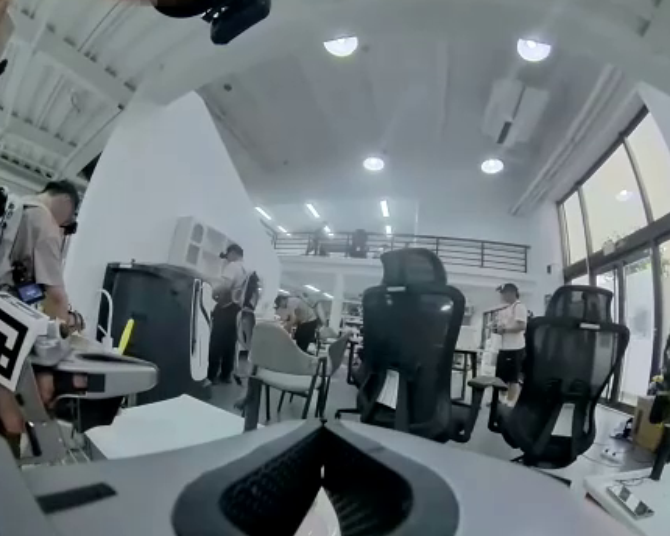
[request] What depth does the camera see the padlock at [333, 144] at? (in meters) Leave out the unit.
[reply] not in frame
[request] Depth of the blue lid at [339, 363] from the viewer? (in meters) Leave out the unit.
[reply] no blue lid in view
